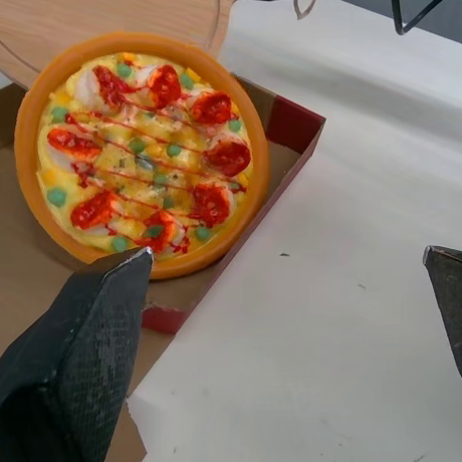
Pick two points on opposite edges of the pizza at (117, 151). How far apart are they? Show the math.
Real size ≈ 13.6 cm
Endpoints: (37, 140), (253, 171)
Size in the image = √((253 - 37)² + (171 - 140)²) = 218 px
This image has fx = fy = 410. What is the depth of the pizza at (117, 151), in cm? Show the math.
Distance = focal length · real size / size in the image = 410 · 13.6 / 218 = 25.6 cm
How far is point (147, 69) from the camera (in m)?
0.260
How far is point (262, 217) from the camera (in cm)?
29.3
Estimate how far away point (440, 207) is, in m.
0.355
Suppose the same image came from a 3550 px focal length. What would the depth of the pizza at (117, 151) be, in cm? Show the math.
Distance = focal length · real size / size in the image = 3550 · 13.6 / 218 = 221.5 cm
